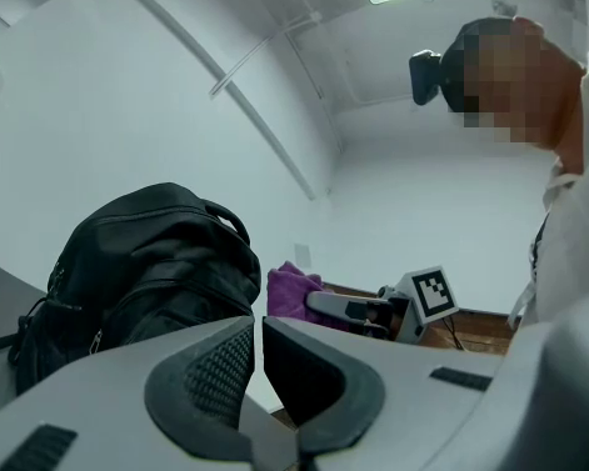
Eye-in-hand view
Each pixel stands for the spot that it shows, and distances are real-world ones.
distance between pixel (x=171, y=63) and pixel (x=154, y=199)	1.010 metres
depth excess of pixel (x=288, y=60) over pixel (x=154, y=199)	1.096 metres
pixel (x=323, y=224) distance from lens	1.827 metres
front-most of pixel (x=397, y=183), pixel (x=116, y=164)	pixel (x=116, y=164)
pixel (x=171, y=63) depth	0.607 metres
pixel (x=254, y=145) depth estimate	1.165 metres
